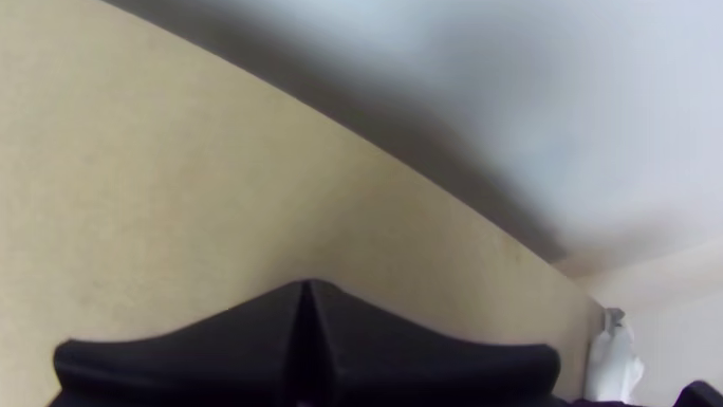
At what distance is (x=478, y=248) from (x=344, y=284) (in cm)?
14.6

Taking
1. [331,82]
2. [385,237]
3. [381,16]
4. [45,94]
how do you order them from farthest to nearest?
[331,82]
[381,16]
[385,237]
[45,94]

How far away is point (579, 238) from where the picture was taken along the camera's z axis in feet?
2.57

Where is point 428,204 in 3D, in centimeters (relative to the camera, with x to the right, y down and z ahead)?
(4.9, 0.1, 26.0)

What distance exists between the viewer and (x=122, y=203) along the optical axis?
126 mm

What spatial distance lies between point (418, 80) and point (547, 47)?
16.9cm

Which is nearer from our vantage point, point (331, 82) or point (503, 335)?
point (503, 335)

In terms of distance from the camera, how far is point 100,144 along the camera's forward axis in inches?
4.93

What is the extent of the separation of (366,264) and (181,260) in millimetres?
103

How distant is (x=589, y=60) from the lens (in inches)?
13.76

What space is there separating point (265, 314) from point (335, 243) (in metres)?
0.12

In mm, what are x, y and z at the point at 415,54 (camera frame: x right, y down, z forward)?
(68, -172, 398)

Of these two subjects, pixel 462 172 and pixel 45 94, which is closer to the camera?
pixel 45 94

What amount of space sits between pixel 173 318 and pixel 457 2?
0.37 metres

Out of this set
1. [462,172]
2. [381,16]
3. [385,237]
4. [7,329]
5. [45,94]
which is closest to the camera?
[7,329]

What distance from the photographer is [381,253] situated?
215 millimetres

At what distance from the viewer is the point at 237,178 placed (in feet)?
0.55

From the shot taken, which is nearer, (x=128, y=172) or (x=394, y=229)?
(x=128, y=172)

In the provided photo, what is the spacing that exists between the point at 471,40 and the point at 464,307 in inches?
11.10

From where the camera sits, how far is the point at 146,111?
0.14 metres

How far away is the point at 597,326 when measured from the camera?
51.4 centimetres

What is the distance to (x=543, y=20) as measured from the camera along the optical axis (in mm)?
323

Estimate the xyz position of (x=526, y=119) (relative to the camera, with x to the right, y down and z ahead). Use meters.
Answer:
(0.233, -0.112, 0.461)
